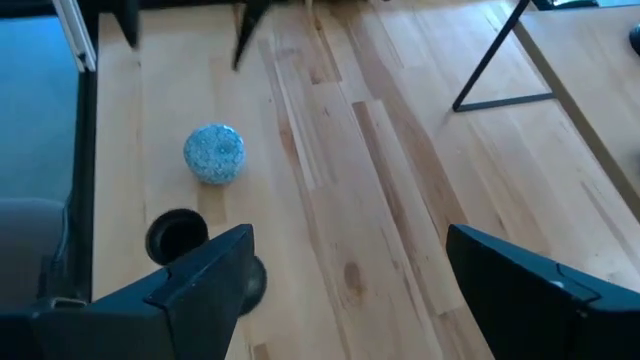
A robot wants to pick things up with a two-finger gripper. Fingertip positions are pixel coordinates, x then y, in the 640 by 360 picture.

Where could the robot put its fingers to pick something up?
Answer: [[182, 173], [253, 149]]

